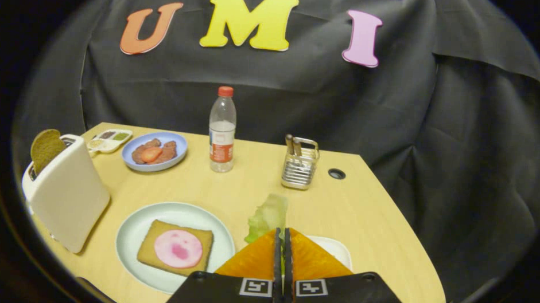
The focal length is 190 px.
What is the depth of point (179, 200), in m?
0.34
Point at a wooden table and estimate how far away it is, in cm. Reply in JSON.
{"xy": [378, 227], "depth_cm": 35.5}
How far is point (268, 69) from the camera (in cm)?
65.3
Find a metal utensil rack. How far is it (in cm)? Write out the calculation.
Position in the image: (299, 165)
Endpoints: (284, 160), (315, 164)
Size in the image = √((315 − 284)² + (164 − 160)²) = 31 px
Real size ≈ 7.7 cm
Depth = focal length × real size ÷ size in the image = 190 × 7.7 ÷ 31 = 47.2 cm
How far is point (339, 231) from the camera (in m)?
0.34
